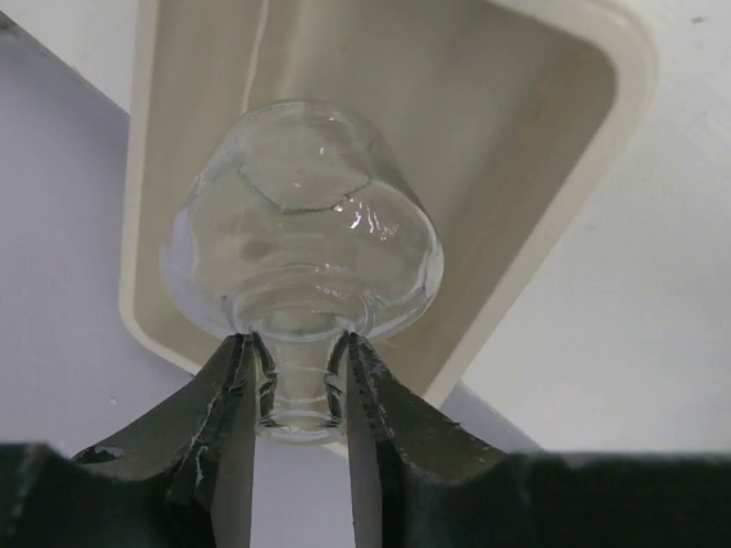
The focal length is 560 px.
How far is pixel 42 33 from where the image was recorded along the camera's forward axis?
0.453 metres

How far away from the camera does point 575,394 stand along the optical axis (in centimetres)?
47.2

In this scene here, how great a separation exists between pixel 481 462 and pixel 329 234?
90 mm

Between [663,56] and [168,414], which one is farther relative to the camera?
[663,56]

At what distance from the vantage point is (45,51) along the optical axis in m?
0.470

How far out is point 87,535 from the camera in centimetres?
3.9

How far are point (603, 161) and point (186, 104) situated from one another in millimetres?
212

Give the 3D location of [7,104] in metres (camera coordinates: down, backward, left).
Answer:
(-0.144, -0.442, 0.303)

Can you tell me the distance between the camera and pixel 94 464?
6.4cm

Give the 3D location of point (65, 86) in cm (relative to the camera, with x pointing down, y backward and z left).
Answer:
(-17.0, -47.8, 27.1)

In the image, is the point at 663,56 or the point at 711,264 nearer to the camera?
the point at 663,56

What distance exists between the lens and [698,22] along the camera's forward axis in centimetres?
31.3

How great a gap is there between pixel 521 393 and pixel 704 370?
0.440 ft

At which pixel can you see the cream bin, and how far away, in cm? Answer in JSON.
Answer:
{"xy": [606, 72], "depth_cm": 21.4}

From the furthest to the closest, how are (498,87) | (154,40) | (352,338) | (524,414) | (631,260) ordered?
(524,414) > (631,260) > (498,87) > (154,40) > (352,338)

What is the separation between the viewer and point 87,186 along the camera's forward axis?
447 mm

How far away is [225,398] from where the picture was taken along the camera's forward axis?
0.314 ft

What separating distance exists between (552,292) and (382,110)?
184 millimetres
